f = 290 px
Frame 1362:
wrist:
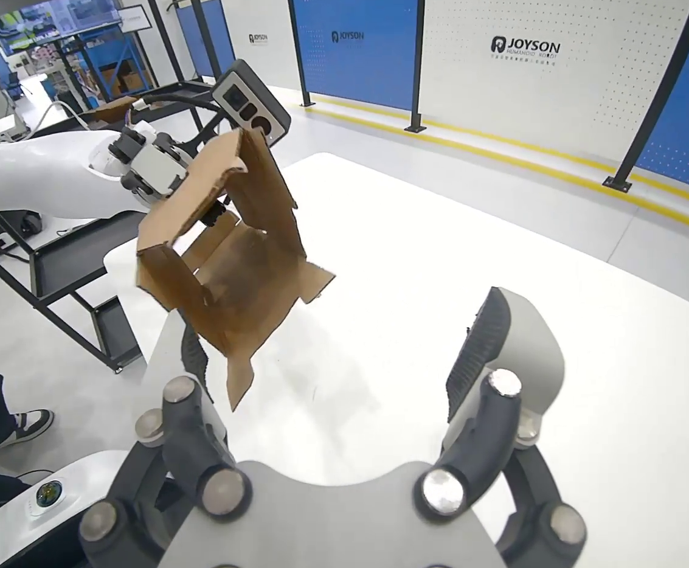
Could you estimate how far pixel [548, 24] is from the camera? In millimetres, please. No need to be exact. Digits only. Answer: 1458
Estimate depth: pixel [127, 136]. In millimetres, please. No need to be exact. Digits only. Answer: 193
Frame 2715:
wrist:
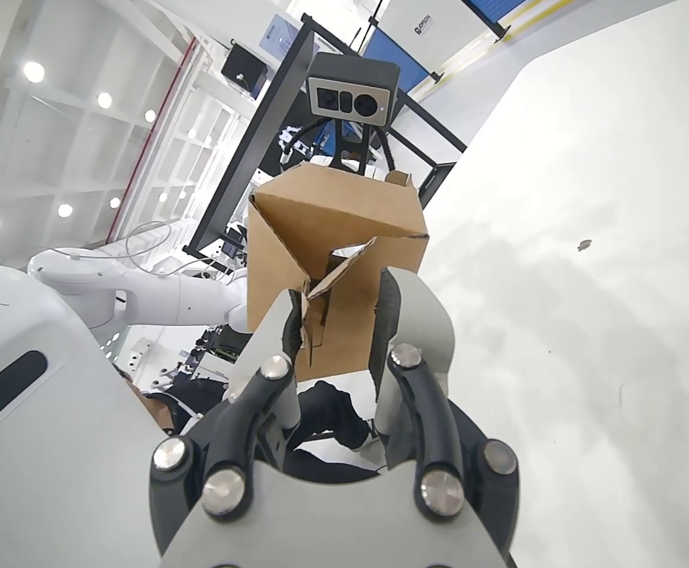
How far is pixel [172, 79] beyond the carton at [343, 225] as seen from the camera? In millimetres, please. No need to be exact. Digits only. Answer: 3892
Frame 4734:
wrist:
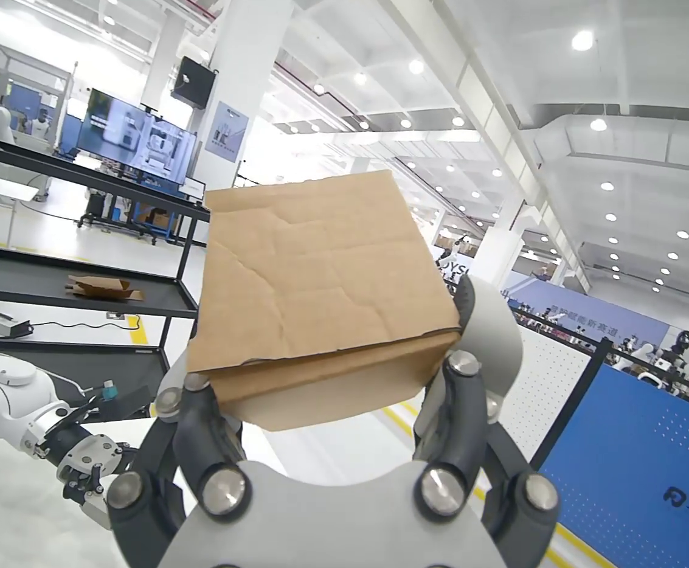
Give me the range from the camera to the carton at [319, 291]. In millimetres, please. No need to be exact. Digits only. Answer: 98
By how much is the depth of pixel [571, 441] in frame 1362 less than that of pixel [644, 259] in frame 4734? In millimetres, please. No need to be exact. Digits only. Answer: 4792
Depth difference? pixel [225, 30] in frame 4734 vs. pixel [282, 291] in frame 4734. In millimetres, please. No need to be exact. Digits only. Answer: 2988
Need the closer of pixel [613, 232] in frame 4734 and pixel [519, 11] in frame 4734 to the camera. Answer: pixel [519, 11] in frame 4734
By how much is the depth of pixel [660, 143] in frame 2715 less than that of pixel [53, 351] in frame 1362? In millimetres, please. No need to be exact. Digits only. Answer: 853
